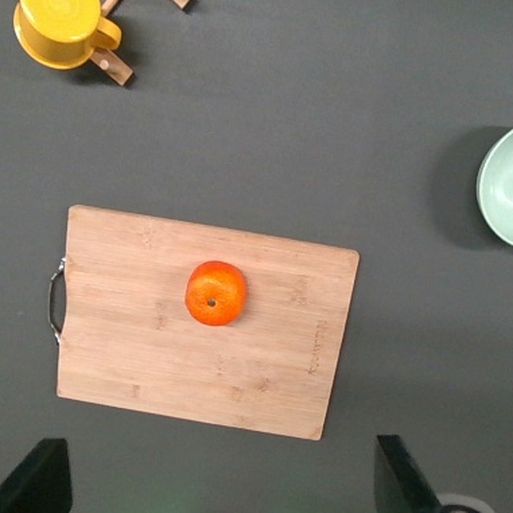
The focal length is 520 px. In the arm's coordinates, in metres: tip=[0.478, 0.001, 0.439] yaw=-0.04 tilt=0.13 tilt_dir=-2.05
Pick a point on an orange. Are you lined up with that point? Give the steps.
Orange: pixel (216, 295)
Going straight down, the gripper lands at: (269, 249)
Error right in the picture ≈ -0.054 m
Error up in the picture ≈ -0.039 m
Picture right, in the arm's axes = (cos(yaw), sin(yaw)) = (cos(-0.04), sin(-0.04)) = (0.999, -0.040)
Picture up, in the arm's axes = (-sin(yaw), cos(yaw)) = (0.040, 0.999)
Move = error right × picture right + error up × picture up = -0.054 × (0.999, -0.040) + (-0.039) × (0.040, 0.999) = (-0.056, -0.037) m
Target = tip + move = (0.478, 0.001) + (-0.056, -0.037) = (0.422, -0.036) m
Length of the move = √((-0.056)² + (-0.037)²) = 0.067 m
Lined up (within 0.02 m)? 0.067 ≥ 0.02, so no
